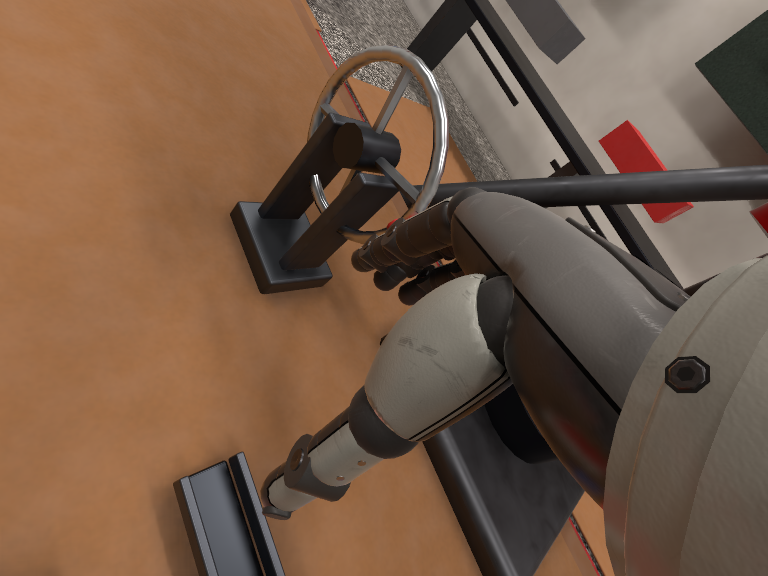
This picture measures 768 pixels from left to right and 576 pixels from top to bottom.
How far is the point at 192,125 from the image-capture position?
0.55 meters

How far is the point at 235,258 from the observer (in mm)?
488

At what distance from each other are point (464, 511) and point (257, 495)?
28.0 cm

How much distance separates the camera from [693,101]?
3053mm

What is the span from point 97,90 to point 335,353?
422 millimetres

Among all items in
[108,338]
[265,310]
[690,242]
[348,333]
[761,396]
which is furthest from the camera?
[690,242]

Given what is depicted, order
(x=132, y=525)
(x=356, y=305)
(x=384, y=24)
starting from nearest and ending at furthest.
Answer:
(x=132, y=525)
(x=356, y=305)
(x=384, y=24)

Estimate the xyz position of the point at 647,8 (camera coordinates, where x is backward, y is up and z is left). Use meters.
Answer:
(-3.178, 2.197, -2.071)

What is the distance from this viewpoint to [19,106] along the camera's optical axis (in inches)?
16.12

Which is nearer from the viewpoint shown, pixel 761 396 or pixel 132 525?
pixel 761 396

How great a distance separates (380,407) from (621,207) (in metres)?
3.13

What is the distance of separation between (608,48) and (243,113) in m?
3.87

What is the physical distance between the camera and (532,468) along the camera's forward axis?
603mm

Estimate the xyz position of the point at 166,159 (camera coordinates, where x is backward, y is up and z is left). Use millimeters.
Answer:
(-493, 157, 265)

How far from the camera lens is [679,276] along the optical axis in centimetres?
322.4

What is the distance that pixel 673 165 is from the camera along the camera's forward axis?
10.415ft

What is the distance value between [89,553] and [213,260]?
28.5 cm

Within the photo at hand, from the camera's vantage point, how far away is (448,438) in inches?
20.62

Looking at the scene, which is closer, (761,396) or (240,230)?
(761,396)

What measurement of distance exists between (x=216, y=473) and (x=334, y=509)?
0.13 m

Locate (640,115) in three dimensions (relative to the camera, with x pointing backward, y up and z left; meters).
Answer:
(-3.282, 1.400, -2.082)

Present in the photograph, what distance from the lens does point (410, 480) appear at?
497 millimetres

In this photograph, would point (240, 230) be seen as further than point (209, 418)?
Yes
